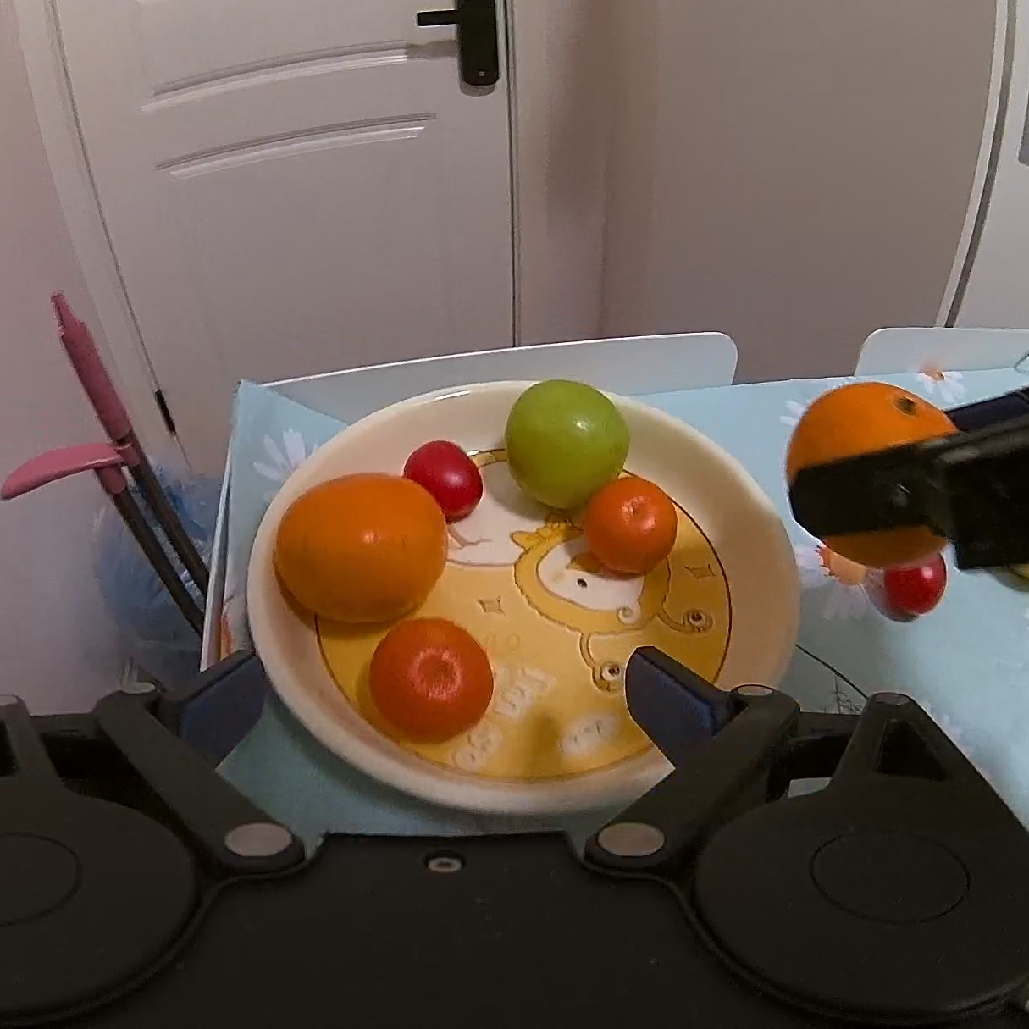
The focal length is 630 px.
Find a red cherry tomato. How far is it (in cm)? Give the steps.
Pixel: (436, 465)
Opposite edges: (418, 448), (475, 506)
Size in the image = sqrt((475 - 418)^2 + (506 - 448)^2) = 81 px
Actual size ≈ 3.4 cm
Distance from the camera = focal length * actual size / size in the image = 630 * 3.4 / 81 = 26.4 cm
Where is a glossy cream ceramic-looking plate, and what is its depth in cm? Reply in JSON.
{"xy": [559, 625], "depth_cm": 22.9}
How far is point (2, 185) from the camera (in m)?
0.690
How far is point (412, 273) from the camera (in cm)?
114.4
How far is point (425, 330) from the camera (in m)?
1.234
